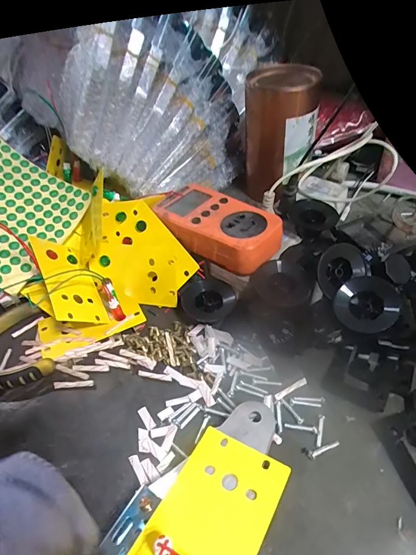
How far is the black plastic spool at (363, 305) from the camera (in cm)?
29.0
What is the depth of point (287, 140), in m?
0.40
